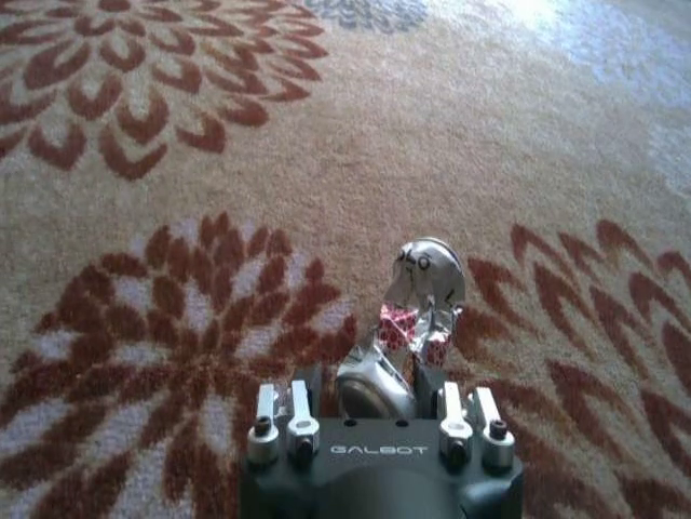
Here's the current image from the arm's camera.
nearer to lens (the surface at (162, 465) / the brown floral carpet at pixel (162, 216)): the surface at (162, 465)
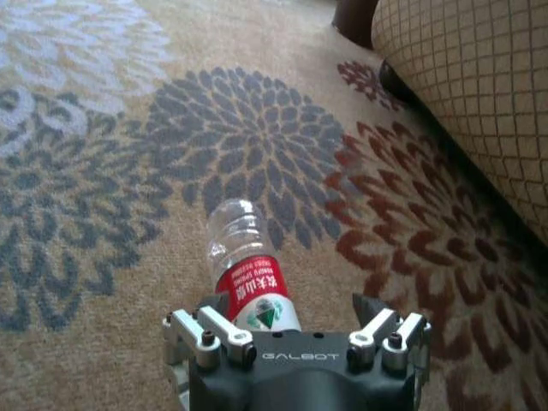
nearer to lens (the surface at (18, 153) / the surface at (240, 98)): the surface at (18, 153)
